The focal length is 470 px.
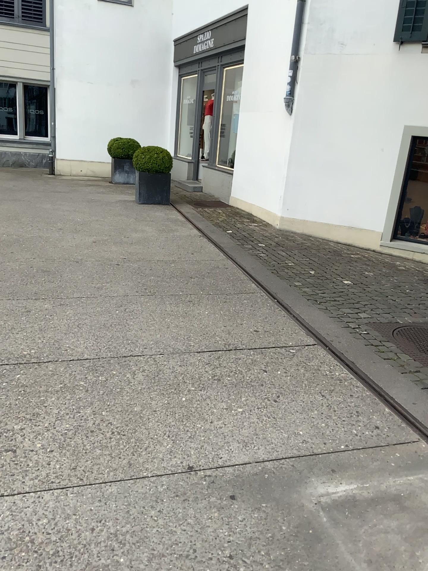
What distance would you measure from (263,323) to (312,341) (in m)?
0.42

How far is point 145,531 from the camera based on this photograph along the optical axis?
1.72 m

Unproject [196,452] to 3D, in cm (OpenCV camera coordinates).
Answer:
(-8, 79, 215)

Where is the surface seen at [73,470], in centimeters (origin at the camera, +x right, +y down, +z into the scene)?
(-59, 81, 200)

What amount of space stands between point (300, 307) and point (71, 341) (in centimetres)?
189

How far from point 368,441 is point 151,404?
3.63ft

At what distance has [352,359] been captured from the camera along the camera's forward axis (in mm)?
3158

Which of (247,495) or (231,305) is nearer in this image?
(247,495)

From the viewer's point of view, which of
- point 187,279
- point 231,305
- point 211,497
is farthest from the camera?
point 187,279

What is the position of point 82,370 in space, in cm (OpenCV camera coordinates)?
(-77, 54, 281)

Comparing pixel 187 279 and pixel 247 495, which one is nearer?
pixel 247 495

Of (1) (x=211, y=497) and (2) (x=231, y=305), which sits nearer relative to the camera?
(1) (x=211, y=497)

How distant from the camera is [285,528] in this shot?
69.7 inches

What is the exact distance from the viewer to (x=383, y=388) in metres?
2.81

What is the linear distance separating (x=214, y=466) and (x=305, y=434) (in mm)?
520

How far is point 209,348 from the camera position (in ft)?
10.5

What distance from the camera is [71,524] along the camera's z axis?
1729 millimetres

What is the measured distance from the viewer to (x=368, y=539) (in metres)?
1.74

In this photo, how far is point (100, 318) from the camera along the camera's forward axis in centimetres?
354

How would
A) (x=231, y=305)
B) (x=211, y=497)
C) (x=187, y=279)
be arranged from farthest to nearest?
(x=187, y=279) > (x=231, y=305) > (x=211, y=497)

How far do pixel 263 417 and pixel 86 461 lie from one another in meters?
0.90

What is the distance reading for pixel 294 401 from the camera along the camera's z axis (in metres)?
2.61

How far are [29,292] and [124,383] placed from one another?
1.69 meters
